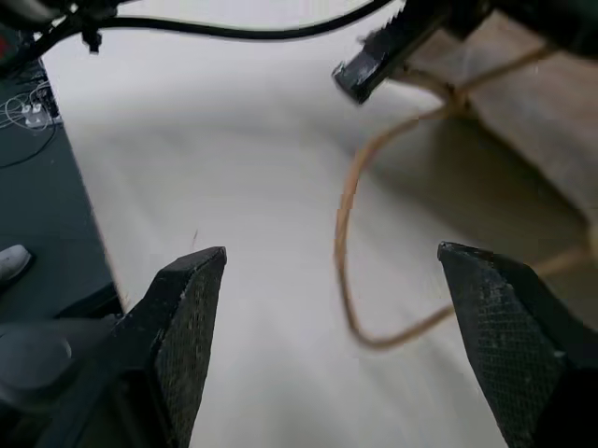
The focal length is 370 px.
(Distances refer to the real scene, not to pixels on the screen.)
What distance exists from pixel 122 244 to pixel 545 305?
0.208 m

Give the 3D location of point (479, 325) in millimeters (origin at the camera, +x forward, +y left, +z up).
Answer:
(80, -40, -22)

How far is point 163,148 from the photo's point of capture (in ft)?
0.834

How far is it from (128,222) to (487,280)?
202mm

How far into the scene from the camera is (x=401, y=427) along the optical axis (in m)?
0.140

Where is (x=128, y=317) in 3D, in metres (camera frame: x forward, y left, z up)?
(0.065, 0.030, -0.017)

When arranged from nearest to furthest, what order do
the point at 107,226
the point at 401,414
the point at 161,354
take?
1. the point at 161,354
2. the point at 401,414
3. the point at 107,226

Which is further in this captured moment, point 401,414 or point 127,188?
point 127,188

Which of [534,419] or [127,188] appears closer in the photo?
[534,419]

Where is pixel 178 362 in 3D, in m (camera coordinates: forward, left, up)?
(0.067, 0.021, -0.025)

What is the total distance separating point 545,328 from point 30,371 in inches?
13.95

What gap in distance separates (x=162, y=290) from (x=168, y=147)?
0.204m

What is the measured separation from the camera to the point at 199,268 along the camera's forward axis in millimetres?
81

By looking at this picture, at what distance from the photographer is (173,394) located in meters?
0.064

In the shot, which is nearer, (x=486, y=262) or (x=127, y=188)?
(x=486, y=262)

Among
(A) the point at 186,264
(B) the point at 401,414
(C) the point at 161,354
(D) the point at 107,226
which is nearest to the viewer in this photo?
(C) the point at 161,354

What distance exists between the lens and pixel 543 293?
6.8 cm

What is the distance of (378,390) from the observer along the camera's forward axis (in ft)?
0.487

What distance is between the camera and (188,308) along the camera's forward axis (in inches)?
2.85

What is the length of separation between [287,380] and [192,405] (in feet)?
0.289

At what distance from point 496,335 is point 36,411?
338mm

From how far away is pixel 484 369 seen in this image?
0.253 ft

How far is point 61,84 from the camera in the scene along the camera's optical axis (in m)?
0.304
